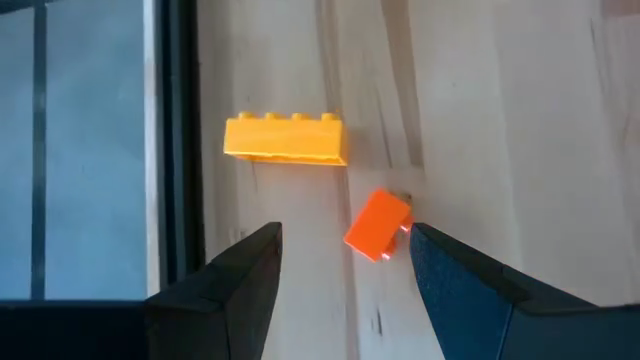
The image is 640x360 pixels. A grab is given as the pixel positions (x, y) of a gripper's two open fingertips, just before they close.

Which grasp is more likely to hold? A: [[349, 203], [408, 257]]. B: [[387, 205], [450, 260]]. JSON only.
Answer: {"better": "A", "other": "finger_hits_object"}

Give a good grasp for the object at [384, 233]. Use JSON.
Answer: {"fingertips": [[348, 201], [419, 247]]}

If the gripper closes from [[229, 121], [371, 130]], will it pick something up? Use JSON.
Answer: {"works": true}

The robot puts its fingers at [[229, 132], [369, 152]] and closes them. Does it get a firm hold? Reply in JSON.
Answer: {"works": true}

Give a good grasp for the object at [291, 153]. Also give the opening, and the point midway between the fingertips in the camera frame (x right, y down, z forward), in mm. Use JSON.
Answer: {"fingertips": [[291, 181], [297, 104]], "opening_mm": 46, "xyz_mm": [-17, -24, 193]}

